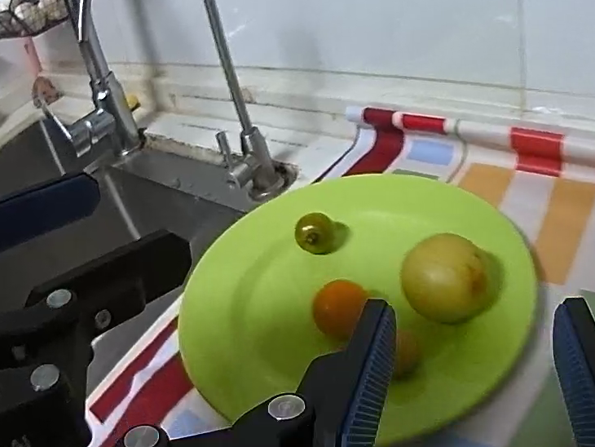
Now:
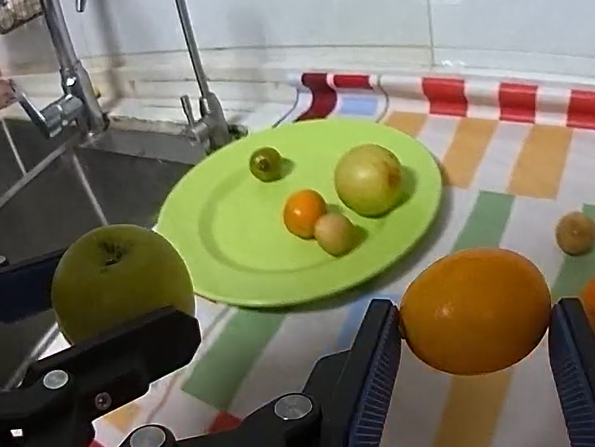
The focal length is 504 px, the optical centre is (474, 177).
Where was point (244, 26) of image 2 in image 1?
[296, 45]
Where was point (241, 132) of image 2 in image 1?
[290, 173]
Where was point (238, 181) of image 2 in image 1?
[281, 252]
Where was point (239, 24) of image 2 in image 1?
[290, 43]
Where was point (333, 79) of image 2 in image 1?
[401, 119]
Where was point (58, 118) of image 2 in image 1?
[86, 136]
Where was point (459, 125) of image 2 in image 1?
[552, 189]
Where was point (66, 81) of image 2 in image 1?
[97, 95]
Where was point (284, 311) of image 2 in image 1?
hidden
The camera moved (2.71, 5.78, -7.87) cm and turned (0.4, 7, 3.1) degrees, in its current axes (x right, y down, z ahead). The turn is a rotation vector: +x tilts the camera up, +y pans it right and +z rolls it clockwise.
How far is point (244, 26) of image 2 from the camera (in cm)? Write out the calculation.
Same point in image 1: (296, 45)
Lens distortion: too large to triangulate
Depth by eye ≈ 51.1 cm
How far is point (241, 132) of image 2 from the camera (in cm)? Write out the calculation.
Same point in image 1: (290, 173)
Lens distortion: too large to triangulate
Depth by eye ≈ 49.9 cm
